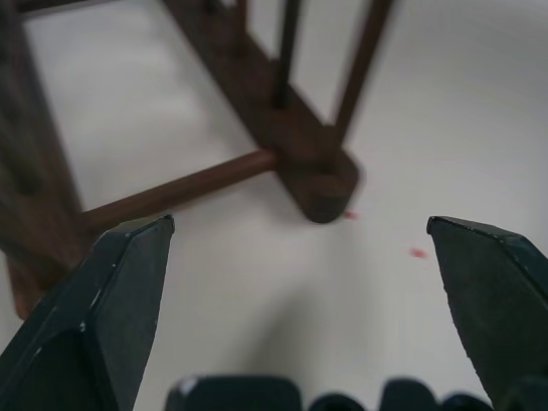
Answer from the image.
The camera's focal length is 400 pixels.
Input: Checking: how far is point 267,59 from my camera right now?
Output: Approx. 0.176 m.
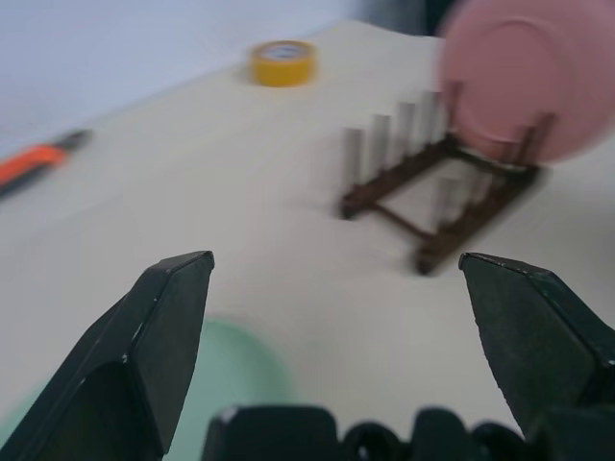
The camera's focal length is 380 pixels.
Input: Checking: how far is point 580,379 from my camera right now?
Output: Approx. 0.063 m.
